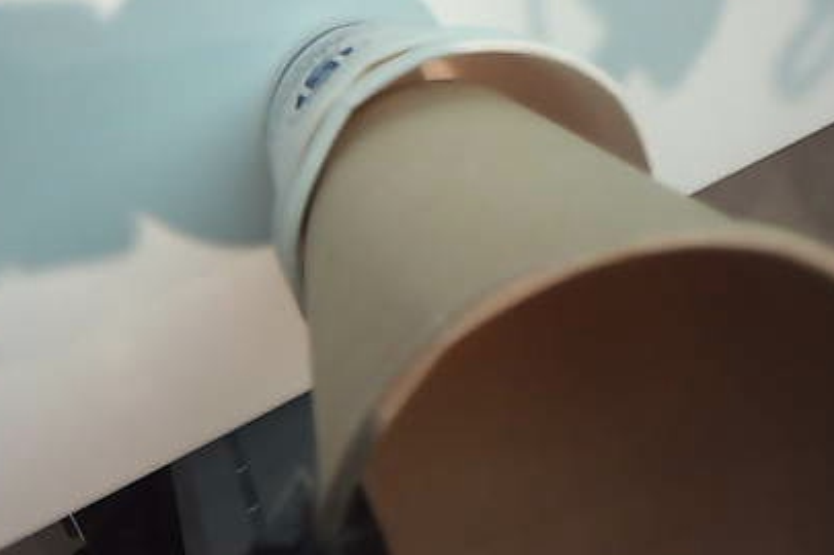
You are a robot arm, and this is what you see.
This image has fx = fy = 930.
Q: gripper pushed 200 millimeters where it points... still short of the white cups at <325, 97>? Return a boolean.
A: false
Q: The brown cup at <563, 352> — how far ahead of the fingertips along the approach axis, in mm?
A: 61
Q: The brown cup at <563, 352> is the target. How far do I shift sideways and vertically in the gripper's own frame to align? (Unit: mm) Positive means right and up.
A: [+34, -31]
